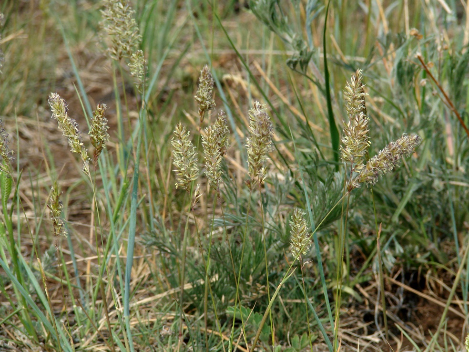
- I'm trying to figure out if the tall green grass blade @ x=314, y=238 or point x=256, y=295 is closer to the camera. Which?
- The tall green grass blade @ x=314, y=238
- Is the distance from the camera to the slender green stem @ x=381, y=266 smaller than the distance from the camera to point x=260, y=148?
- No
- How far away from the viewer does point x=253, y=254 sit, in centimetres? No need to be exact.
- 54 centimetres
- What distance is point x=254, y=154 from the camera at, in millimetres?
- 377 millimetres
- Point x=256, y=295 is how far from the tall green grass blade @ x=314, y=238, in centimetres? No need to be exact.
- 11 centimetres
